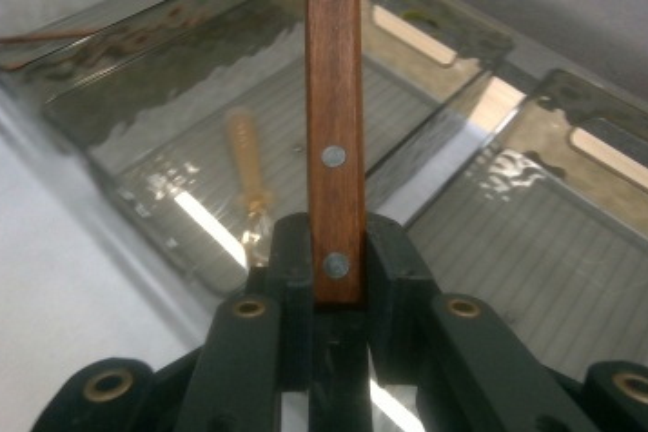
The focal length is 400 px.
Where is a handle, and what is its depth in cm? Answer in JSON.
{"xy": [334, 137], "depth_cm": 9.2}
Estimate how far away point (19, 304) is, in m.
0.232
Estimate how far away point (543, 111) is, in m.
0.280
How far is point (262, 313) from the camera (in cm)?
6.8
